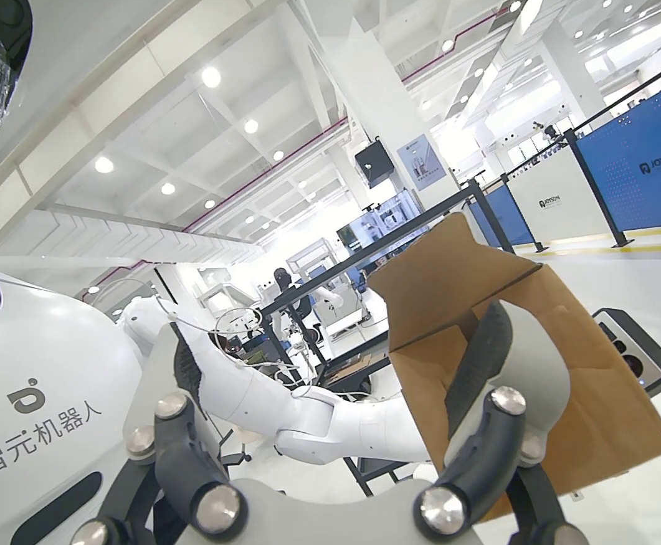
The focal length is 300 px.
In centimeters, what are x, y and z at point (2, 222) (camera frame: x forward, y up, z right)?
(319.6, 53.9, -351.2)

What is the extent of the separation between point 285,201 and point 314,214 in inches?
28.17

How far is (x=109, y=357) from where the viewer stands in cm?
26.8

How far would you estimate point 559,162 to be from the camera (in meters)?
2.75

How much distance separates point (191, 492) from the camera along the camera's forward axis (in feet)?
0.20

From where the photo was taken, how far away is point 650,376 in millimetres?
189

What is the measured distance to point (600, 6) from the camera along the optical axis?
157.93 inches

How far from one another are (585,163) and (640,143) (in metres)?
0.50

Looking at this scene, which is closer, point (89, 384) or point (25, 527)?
point (25, 527)

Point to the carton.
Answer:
(582, 393)

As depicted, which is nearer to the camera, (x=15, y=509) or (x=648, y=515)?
(x=15, y=509)

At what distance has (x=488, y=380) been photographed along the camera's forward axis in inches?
3.13

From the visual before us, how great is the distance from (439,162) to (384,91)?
1126mm

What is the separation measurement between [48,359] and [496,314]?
285 mm

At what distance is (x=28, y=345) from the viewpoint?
0.688ft

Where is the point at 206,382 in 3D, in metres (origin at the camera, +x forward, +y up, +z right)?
(0.424, -0.159, -0.176)

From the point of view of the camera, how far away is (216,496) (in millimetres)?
53

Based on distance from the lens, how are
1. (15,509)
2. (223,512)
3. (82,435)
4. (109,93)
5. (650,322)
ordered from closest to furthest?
1. (223,512)
2. (15,509)
3. (82,435)
4. (650,322)
5. (109,93)
